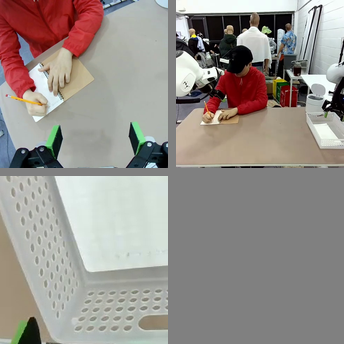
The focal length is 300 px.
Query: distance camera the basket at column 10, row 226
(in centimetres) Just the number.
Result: 21.7
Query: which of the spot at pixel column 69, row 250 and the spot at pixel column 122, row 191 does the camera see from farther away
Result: spot at pixel column 69, row 250
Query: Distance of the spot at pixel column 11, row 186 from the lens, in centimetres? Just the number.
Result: 21.5
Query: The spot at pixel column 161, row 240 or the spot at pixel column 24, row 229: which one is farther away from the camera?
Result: spot at pixel column 161, row 240
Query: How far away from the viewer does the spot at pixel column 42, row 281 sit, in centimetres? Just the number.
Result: 25.2
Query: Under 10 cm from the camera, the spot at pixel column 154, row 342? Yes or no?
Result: no
